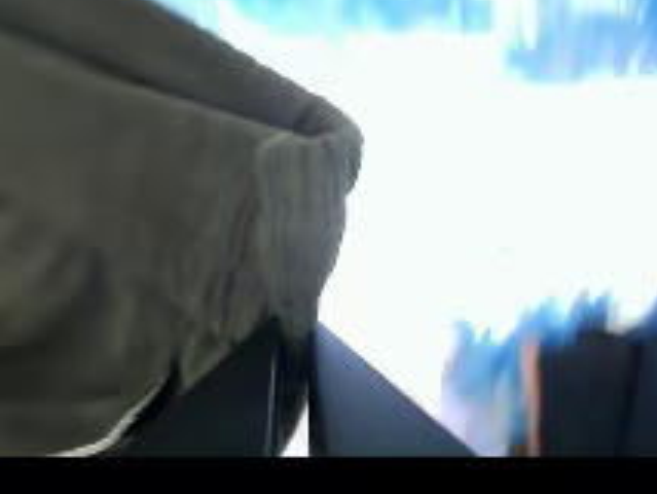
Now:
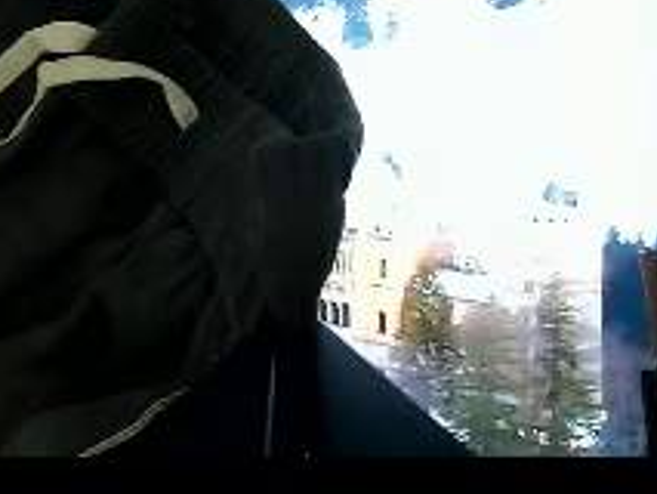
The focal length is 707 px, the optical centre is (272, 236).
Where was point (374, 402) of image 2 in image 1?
on the gripper
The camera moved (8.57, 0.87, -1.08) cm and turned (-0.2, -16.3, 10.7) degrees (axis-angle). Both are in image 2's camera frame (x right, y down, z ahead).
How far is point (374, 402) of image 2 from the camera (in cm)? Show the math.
Match in image 1: it moves with the camera, so can't triangulate
Estimated depth ~ 11.8 cm
